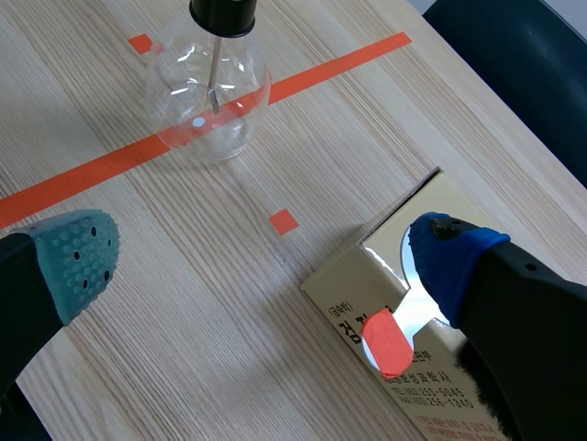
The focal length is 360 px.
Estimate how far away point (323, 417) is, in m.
0.254
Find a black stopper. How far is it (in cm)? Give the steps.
Position in the image: (229, 18)
Opposite edges: (193, 18), (253, 18)
Size in the image = 253 - 193 = 60 px
Physical size ≈ 3.6 cm
Depth = focal length * physical size / size in the image = 360 * 3.6 / 60 = 21.6 cm
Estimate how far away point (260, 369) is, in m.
0.254
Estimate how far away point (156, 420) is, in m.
0.223
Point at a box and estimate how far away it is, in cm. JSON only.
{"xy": [361, 282], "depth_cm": 21.5}
